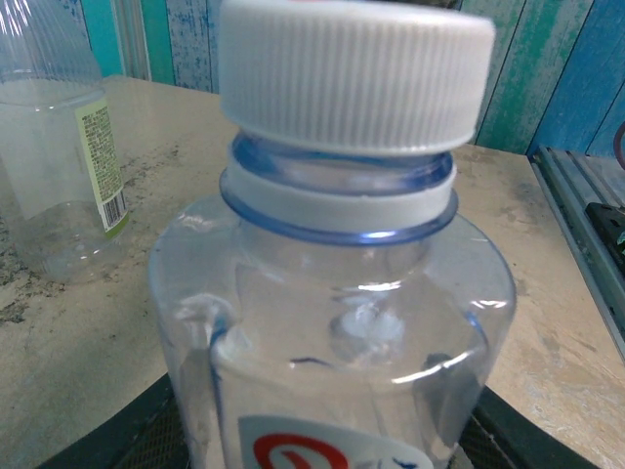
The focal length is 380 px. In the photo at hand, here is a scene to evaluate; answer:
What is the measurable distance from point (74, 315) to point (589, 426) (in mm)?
307

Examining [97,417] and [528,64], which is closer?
[97,417]

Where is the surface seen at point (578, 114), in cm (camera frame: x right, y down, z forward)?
(39.6, -18.0, 56.5)

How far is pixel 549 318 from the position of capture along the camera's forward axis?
0.278 m

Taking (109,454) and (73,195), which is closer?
(109,454)

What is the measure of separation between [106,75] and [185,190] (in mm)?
461

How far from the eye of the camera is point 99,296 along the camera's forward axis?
0.818 ft

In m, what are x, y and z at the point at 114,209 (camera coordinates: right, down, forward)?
(-0.132, -0.017, 0.251)

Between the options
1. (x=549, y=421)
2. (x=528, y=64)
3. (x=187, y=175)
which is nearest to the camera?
(x=549, y=421)

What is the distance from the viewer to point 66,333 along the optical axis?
0.732 feet

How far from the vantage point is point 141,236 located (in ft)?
1.004

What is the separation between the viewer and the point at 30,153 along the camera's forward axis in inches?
7.93

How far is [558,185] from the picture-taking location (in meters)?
0.490

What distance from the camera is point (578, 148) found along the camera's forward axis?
0.591 meters

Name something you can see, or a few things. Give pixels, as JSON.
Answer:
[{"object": "blue-tinted bottle", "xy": [332, 323]}]

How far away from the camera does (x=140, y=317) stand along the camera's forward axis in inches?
9.40

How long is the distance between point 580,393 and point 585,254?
189 millimetres
